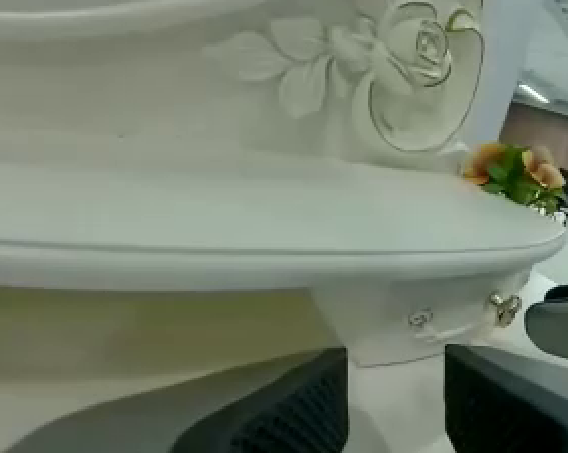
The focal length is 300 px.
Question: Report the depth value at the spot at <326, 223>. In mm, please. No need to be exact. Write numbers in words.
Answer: one hundred twenty millimetres

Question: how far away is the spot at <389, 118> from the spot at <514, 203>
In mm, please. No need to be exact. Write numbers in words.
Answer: one hundred thirty-seven millimetres

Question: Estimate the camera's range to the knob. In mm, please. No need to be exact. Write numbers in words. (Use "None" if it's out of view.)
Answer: one hundred fifty-six millimetres

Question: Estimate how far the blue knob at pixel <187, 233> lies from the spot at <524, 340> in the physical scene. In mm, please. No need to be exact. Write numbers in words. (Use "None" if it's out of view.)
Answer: None

